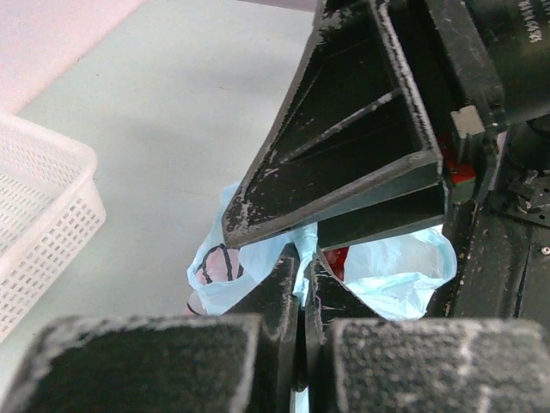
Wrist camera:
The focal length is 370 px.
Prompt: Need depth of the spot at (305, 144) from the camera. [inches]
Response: About 5.0 in

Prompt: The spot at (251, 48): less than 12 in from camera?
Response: No

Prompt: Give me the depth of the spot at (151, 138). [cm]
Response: About 57.9 cm

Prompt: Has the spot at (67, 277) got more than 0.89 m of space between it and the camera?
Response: No

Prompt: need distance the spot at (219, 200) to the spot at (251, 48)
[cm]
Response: About 32.9 cm

